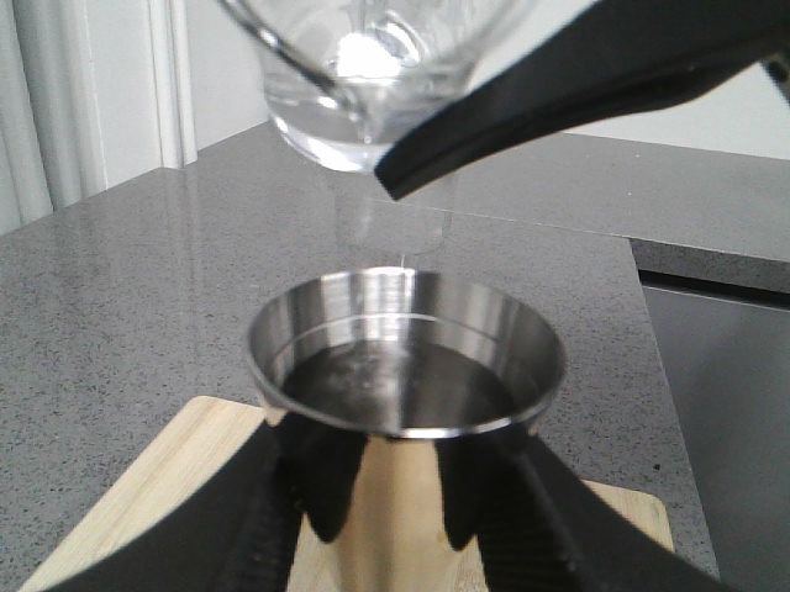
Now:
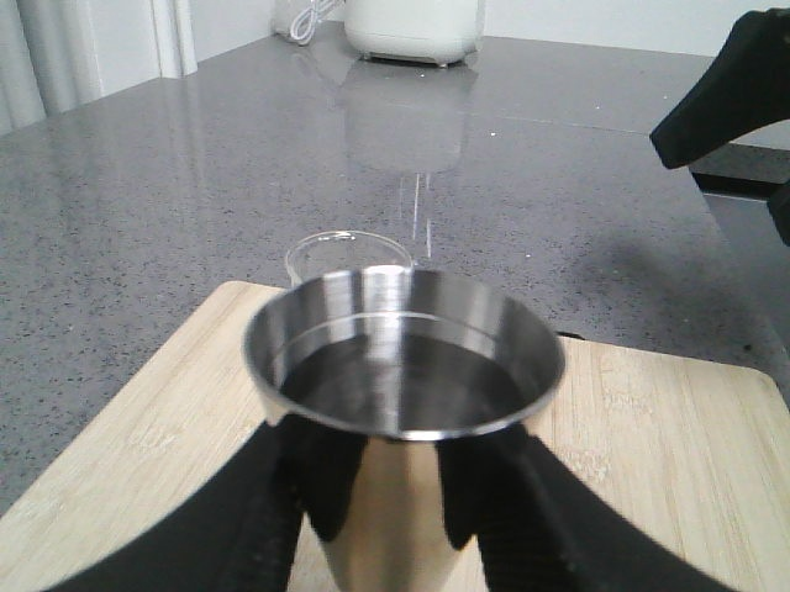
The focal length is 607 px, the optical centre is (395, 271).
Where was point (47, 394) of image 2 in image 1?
[31, 504]
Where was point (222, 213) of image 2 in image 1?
[203, 318]
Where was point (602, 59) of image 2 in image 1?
[578, 150]
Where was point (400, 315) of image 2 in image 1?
moved
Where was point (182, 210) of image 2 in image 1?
[167, 313]
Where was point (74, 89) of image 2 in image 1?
[80, 182]
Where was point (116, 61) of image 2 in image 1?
[121, 155]
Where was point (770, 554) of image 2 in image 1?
out of view
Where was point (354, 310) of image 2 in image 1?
moved
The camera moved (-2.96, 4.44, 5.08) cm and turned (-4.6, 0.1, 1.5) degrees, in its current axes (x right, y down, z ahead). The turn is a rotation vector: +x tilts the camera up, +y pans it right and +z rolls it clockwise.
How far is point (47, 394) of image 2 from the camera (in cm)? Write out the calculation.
Same point in image 1: (31, 504)
Lens distortion: small
With the camera's turn undone = (31, 504) rotated by (4.6, -0.1, -1.5) degrees = (45, 459)
Parallax in y = 459 - 394 = 65 px
Pixels from centre = 459 - 271 = 188 px
Depth = (focal length · move down - pixels from centre · move ahead) / parallax = (607 · 4.44 - 188 · 5.08) / 65 = (2695.08 - 955.04) / 65 = 1740.04 / 65 = 26.8 cm
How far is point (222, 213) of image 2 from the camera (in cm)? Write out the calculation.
Same point in image 1: (203, 318)
Lens distortion: small
With the camera's turn undone = (203, 318) rotated by (4.6, -0.1, -1.5) degrees = (203, 274)
Parallax in y = 274 - 213 = 61 px
Pixels from centre = 274 - 271 = 3 px
Depth = (focal length · move down - pixels from centre · move ahead) / parallax = (607 · 4.44 - 3 · 5.08) / 61 = (2695.08 - 15.24) / 61 = 2679.84 / 61 = 43.9 cm
